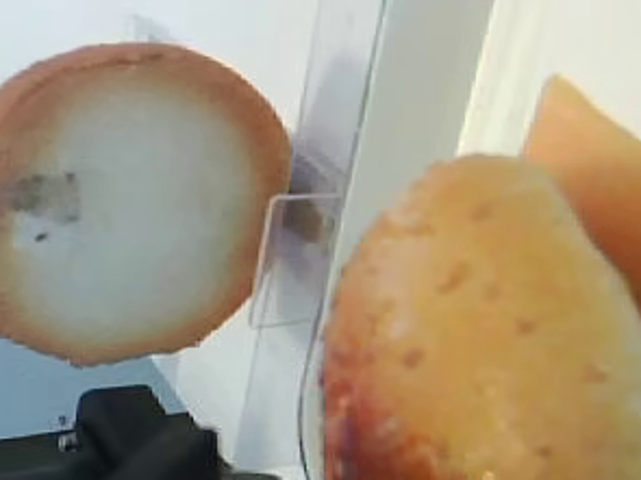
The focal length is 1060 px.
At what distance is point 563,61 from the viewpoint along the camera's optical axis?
0.753ft

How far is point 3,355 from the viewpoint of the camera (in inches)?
37.92

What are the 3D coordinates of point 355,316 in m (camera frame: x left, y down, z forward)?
(-0.004, 0.009, 0.118)

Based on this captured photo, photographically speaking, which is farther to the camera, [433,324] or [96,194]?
[96,194]

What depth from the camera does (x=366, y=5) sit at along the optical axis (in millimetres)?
252

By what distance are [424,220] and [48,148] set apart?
18.1 centimetres

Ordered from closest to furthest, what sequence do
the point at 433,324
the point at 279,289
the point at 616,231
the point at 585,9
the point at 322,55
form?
the point at 433,324
the point at 616,231
the point at 585,9
the point at 322,55
the point at 279,289

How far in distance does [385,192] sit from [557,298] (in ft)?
0.521

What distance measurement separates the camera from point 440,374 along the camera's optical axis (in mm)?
107

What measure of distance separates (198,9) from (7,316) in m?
0.149

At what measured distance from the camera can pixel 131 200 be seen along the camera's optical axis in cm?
29.5

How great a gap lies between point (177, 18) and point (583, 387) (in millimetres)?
333

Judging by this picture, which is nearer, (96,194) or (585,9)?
(585,9)

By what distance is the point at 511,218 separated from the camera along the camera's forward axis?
0.375ft

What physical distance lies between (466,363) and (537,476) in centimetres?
1.4

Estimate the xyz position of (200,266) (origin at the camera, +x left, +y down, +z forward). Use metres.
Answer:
(0.034, 0.008, 0.312)

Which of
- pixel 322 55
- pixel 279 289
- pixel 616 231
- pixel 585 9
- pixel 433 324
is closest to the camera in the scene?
pixel 433 324

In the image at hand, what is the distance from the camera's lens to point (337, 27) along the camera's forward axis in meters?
0.264

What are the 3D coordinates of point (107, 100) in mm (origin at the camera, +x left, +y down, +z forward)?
(54, -35, 282)

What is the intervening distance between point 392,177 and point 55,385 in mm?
788

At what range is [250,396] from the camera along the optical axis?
36.9cm

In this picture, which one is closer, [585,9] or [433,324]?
[433,324]

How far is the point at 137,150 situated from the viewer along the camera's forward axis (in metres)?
0.290
